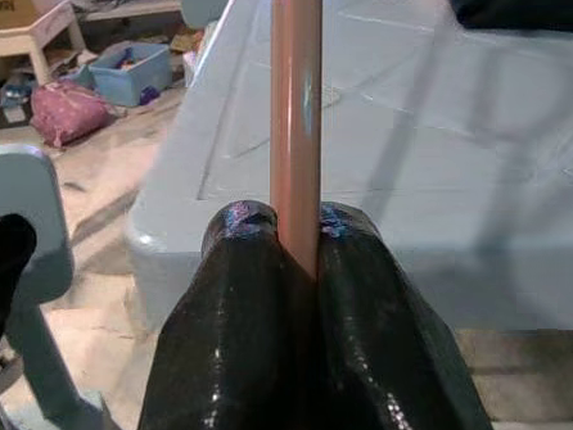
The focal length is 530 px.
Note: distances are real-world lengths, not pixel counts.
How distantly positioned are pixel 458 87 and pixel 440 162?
0.08 m

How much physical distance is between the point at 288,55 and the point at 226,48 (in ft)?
1.02

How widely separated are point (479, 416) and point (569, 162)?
175 millimetres

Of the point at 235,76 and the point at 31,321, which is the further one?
the point at 31,321

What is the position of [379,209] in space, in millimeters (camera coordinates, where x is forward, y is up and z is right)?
(190, 2, 33)

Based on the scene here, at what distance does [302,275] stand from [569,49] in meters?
0.30

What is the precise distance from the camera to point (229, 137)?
0.25 metres

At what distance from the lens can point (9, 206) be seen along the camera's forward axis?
50.6 centimetres

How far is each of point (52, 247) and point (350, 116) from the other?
0.41 m

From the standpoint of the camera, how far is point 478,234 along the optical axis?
17.5cm

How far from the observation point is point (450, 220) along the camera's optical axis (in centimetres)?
18.2

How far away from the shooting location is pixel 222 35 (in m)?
0.40

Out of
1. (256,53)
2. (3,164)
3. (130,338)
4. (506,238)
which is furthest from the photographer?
(130,338)

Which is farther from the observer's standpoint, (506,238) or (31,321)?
(31,321)

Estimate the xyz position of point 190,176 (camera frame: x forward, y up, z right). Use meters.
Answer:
(0.220, 0.016, -0.041)

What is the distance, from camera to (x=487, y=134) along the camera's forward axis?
23.2 cm

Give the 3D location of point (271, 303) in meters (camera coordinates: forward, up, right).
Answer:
(0.064, -0.011, -0.002)

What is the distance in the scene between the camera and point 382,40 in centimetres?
35.3

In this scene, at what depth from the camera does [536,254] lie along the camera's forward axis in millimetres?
169

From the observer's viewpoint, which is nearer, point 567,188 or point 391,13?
point 567,188

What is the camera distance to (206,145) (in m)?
0.24

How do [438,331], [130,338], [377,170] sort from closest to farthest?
[438,331], [377,170], [130,338]

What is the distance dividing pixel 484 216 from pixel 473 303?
3.0 cm
